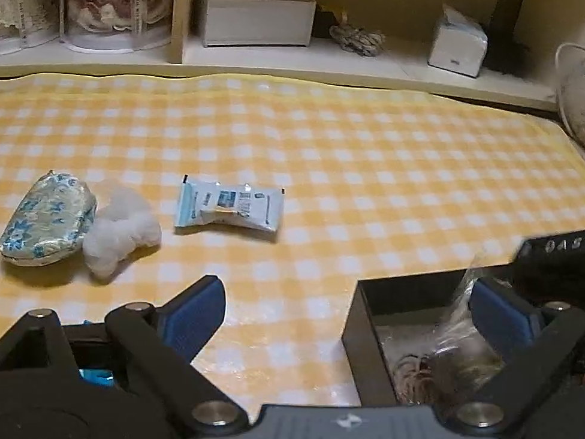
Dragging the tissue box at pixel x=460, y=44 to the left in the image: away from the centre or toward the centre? Toward the centre
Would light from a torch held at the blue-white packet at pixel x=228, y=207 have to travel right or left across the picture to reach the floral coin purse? Left
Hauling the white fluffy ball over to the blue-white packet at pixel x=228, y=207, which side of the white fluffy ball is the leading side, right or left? Right
